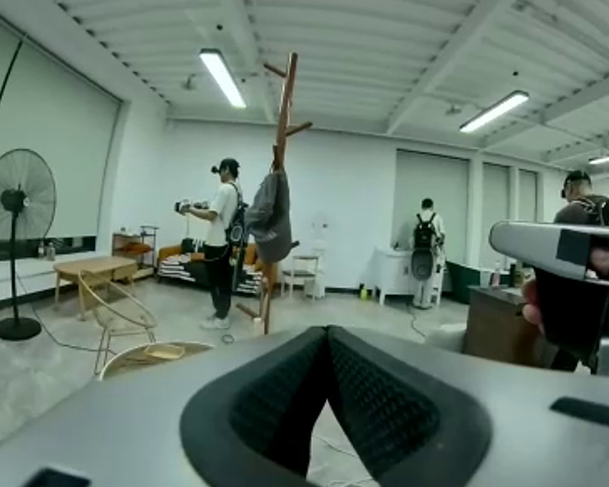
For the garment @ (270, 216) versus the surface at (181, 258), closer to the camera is the garment @ (270, 216).
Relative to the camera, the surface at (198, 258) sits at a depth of 4.75 meters.
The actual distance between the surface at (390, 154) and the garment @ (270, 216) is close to 4.56 meters.
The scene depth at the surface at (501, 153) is 4.57 meters.
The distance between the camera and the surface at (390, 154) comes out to 4.69 meters.
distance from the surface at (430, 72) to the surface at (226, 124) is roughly 4.02 meters
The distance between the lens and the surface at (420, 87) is 2.95 meters.
